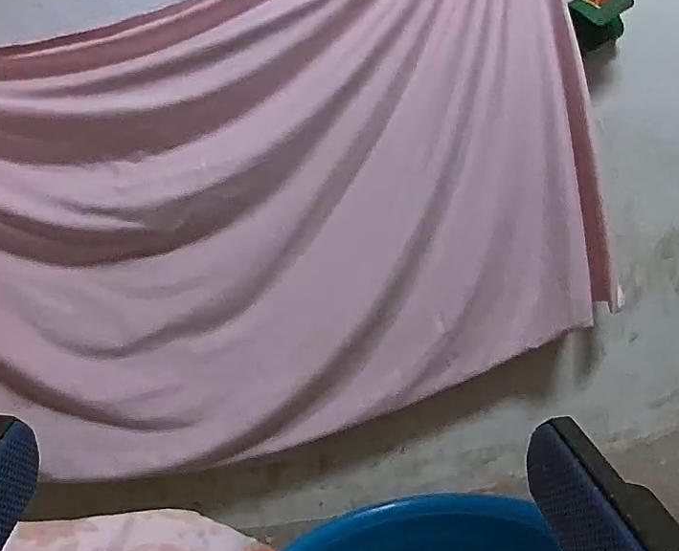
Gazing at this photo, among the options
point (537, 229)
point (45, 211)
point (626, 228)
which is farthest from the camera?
point (626, 228)

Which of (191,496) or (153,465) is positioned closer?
(153,465)

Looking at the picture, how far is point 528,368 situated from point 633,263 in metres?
0.371

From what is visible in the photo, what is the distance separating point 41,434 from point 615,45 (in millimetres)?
1599

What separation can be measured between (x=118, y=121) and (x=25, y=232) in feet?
1.004

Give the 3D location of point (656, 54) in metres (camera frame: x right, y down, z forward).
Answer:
(0.827, -0.548, 1.272)

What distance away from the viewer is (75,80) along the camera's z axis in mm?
1078

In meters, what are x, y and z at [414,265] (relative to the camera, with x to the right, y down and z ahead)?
(0.151, -0.020, 1.182)

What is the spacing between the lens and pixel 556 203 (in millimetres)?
1188

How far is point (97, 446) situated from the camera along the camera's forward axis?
111.6 cm

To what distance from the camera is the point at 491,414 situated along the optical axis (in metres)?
1.319

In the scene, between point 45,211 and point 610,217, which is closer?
point 45,211

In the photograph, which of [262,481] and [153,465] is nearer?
[153,465]

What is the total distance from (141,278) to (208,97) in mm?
396

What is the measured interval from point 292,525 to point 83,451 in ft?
1.673

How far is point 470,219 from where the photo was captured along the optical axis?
1186mm

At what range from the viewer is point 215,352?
1.163 meters

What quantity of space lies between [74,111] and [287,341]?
64.6cm

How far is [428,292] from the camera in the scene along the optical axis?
46.81 inches

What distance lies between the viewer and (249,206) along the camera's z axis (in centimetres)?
116.6

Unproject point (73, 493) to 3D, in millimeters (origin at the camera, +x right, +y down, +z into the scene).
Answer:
(-621, 530, 1232)

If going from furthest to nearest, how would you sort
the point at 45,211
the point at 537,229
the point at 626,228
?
the point at 626,228 → the point at 537,229 → the point at 45,211

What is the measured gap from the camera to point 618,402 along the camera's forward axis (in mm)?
1355
